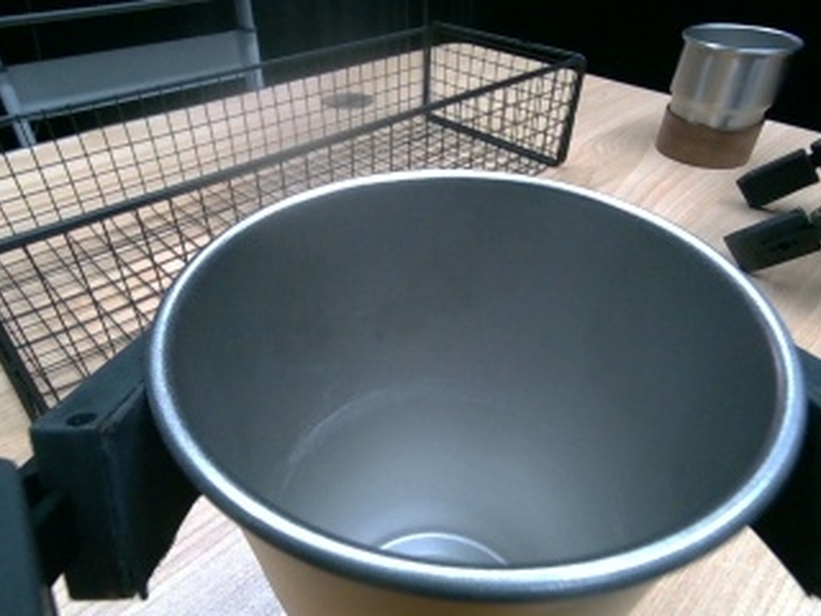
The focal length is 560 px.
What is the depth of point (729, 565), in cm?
18.1
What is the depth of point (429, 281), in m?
0.114
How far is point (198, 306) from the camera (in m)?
0.080
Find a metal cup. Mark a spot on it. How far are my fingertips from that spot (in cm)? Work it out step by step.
Where the fingertips would meet: pixel (442, 345), depth: about 11.4 cm
Metal cup: pixel (468, 396), depth: about 12.7 cm
Forward = object depth - fingertip depth = 12.7 - 11.4 = 1.3 cm
Right of the fingertips: about 0.7 cm
Down from the fingertips: about 1.3 cm
Straight-line distance = sqrt(forward^2 + right^2 + down^2) = sqrt(1.3^2 + 0.7^2 + 1.3^2) = 2.0 cm
